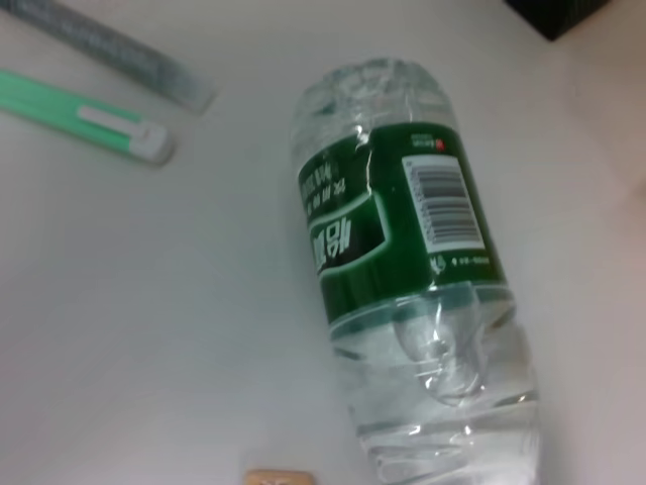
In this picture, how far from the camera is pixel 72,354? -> 9.0 inches, roughly.
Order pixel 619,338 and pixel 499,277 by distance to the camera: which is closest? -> That would be pixel 499,277.
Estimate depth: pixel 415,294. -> Pixel 415,294 sits about 6.7 inches away.
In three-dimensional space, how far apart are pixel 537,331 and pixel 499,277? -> I get 2.4 inches.
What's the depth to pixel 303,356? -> Estimated at 9.0 inches.
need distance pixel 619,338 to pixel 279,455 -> That's roughly 5.2 inches.
